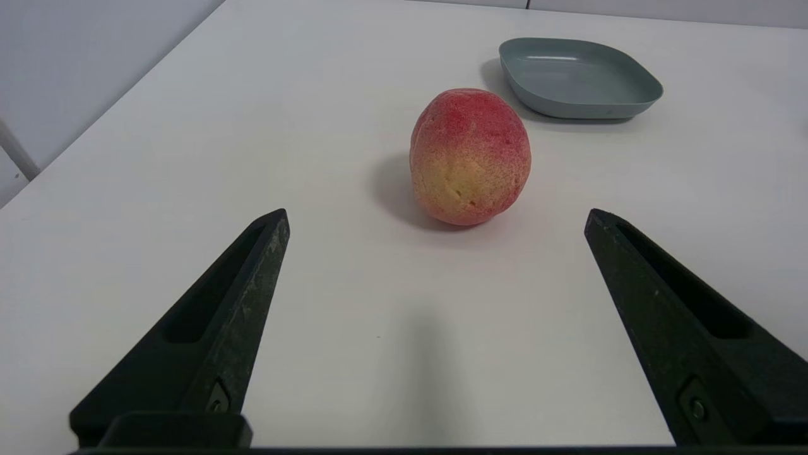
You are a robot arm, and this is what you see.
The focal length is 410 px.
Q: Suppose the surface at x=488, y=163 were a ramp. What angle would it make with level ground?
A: 57°
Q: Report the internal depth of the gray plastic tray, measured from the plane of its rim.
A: 2.0 cm
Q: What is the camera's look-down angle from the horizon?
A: 45°
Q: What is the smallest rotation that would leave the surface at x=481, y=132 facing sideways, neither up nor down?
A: 53°
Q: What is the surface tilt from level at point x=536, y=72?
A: 10°
